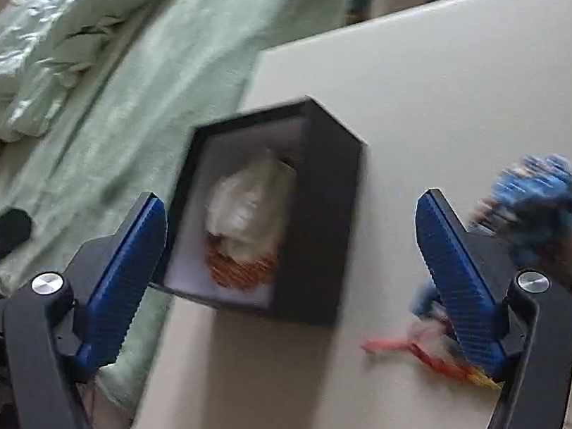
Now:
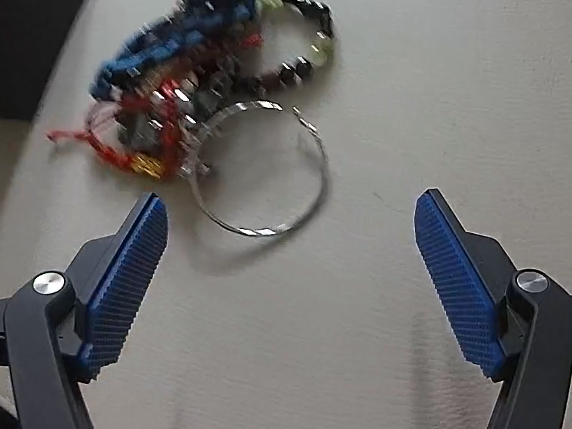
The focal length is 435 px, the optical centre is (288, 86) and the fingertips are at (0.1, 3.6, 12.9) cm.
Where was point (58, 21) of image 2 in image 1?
[339, 213]
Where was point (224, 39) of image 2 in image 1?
[555, 251]
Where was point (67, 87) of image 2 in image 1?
[369, 280]
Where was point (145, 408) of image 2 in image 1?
out of view
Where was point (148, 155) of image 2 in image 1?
[489, 370]
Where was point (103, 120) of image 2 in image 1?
[431, 334]
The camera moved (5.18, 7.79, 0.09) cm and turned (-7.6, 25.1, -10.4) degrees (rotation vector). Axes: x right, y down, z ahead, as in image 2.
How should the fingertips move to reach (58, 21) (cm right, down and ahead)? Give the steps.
Same point in image 1: (339, 213)
Lens distortion: too large to triangulate
Depth ≈ 22.8 cm
Right of the camera ≈ -13.5 cm
Down from the camera ≈ -3.8 cm
From the fingertips = (right, down, depth) - fingertips = (-13.5, -3.8, 22.8) - (0.1, 3.6, 12.9) = (-13.6, -7.4, 9.9) cm
Between the fingers? no
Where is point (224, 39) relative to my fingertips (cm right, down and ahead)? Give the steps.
Same point in image 1: (555, 251)
Lens distortion: too large to triangulate
Depth ≈ 18.3 cm
Right of the camera = (x - centre x) * depth / focal length = (224 - 288) * 18.3 / 435 = -2.7 cm
Down from the camera = (y - centre y) * depth / focal length = (39 - 86) * 18.3 / 435 = -2.0 cm
From the fingertips = (right, down, depth) - fingertips = (-2.7, -2.0, 18.3) - (0.1, 3.6, 12.9) = (-2.8, -5.6, 5.4) cm
Between the fingers? no
